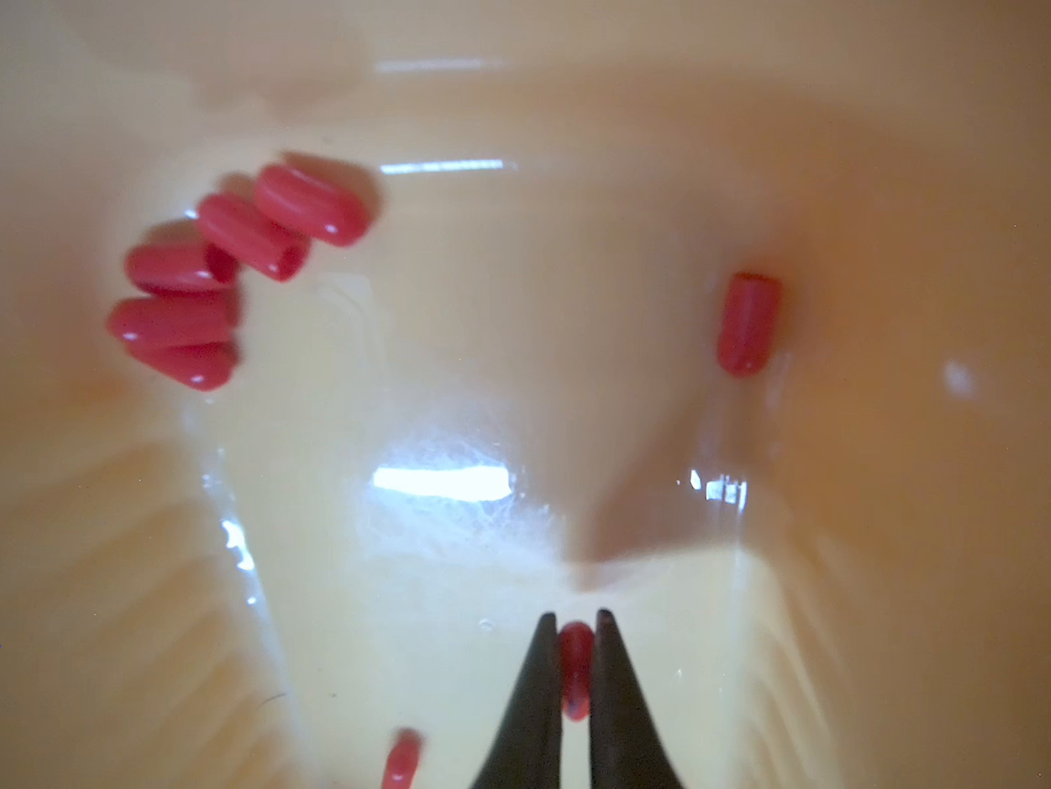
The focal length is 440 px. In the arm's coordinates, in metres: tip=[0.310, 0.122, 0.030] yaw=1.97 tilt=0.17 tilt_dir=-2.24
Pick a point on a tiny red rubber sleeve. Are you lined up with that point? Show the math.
Tiny red rubber sleeve: at (232, 223)
Going straight down, the gripper lands at: (581, 575)
Error right in the picture ≈ -0.066 m
Error up in the picture ≈ 0.079 m
Picture right, in the arm's axes = (cos(yaw), sin(yaw)) = (cos(1.97), sin(1.97)) = (-0.389, 0.921)
Picture up, in the arm's axes = (-sin(yaw), cos(yaw)) = (-0.921, -0.389)
Move = error right × picture right + error up × picture up = -0.066 × (-0.389, 0.921) + 0.079 × (-0.921, -0.389) = (-0.047, -0.092) m
New position = tip + move = (0.310, 0.122) + (-0.047, -0.092) = (0.263, 0.030) m
Distance to move = √((-0.047)² + (-0.092)²) = 0.103 m
Lined up (within 0.02 m)? 0.103 ≥ 0.02, so no
